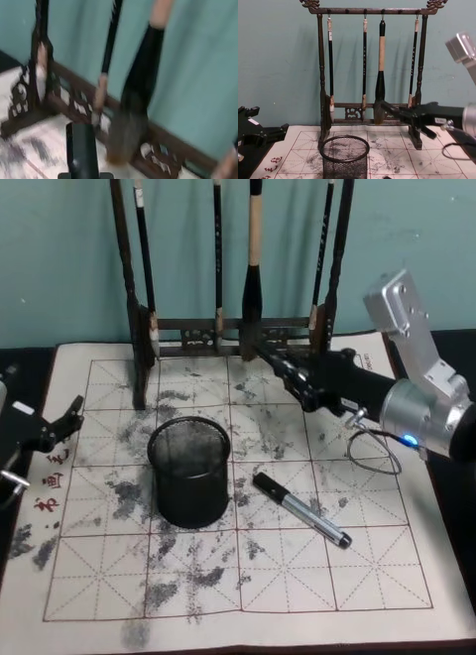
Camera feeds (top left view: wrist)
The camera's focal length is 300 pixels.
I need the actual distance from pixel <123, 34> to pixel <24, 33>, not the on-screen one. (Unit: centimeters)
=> 21.2 cm
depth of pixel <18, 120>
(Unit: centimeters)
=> 36.0 cm
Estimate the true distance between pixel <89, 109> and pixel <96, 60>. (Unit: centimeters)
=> 13.1 cm
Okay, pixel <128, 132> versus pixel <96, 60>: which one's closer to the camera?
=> pixel <128, 132>
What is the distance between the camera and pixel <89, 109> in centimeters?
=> 31.6 cm
